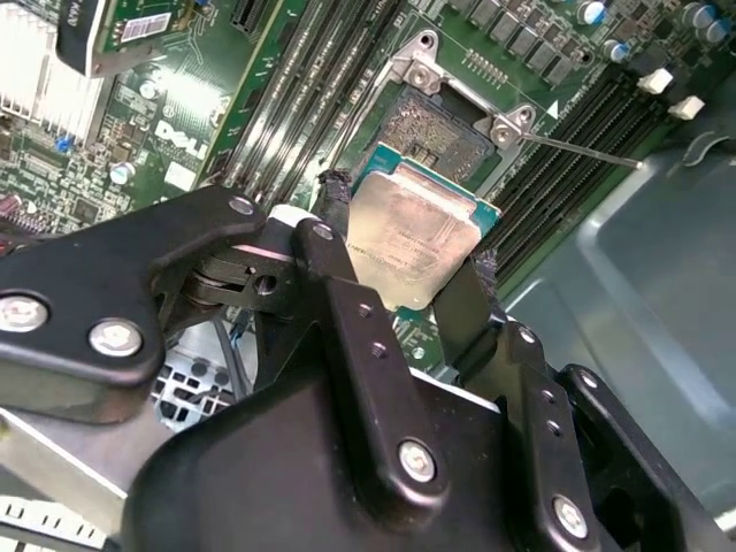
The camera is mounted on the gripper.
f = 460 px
is the point at (727, 353) further away than 30 cm from cam
No

Ranking the point at (682, 97) and the point at (98, 345) by distance from the camera, which comes out farther?
The point at (682, 97)

What's the distance to the point at (715, 125) from the camera position?
19.3 cm

Can you tell if the point at (273, 247) is more than 23 cm away from the camera?
No

How far is the point at (273, 247) to the point at (727, 353)?
14.9 cm

Taking depth into account, what's the distance between the point at (395, 254) and the point at (98, 345)?
10.0 cm

Please tell me whether the point at (395, 254) or the point at (277, 473) is farther from the camera.
The point at (395, 254)

How far would I have to move to get from the point at (715, 125) to the point at (277, 473) in a straight line?
22.8 cm

